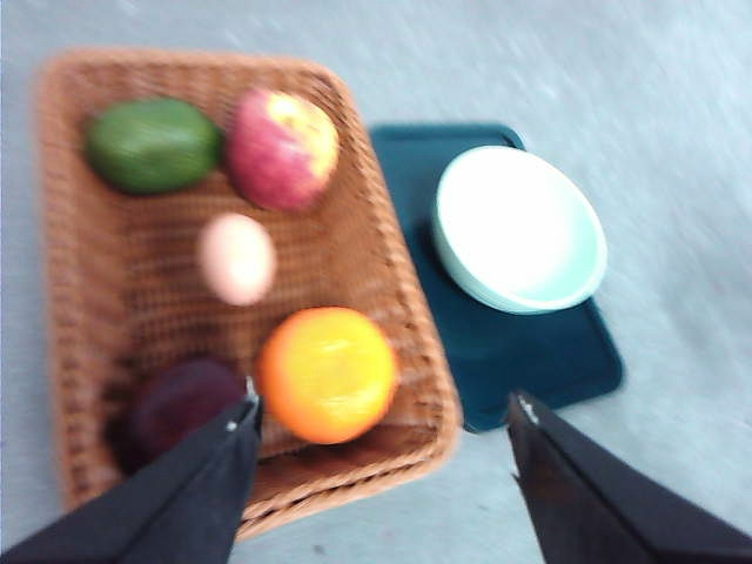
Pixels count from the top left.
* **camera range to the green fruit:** 32.0 cm.
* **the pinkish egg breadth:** 4.8 cm.
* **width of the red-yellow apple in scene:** 7.1 cm.
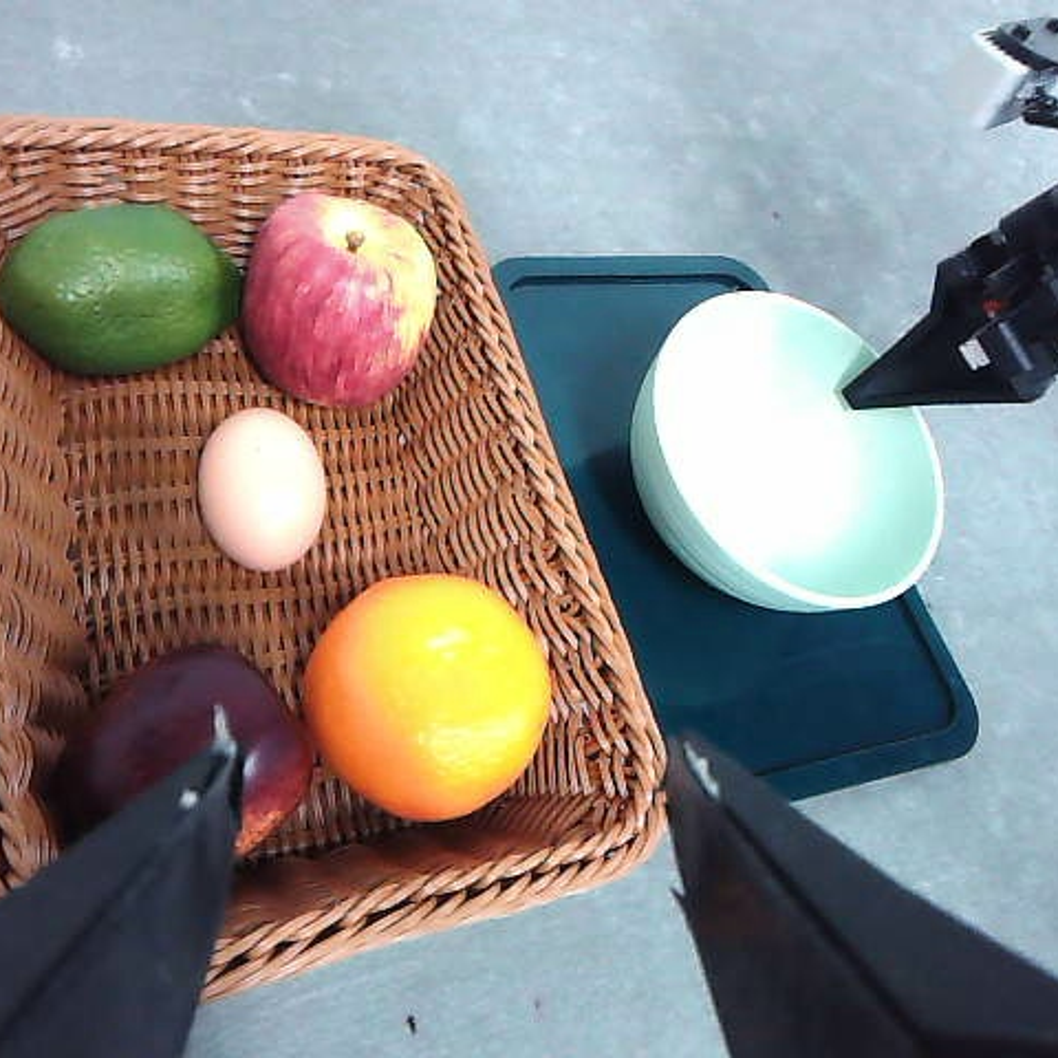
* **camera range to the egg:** 33.6 cm.
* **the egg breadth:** 4.3 cm.
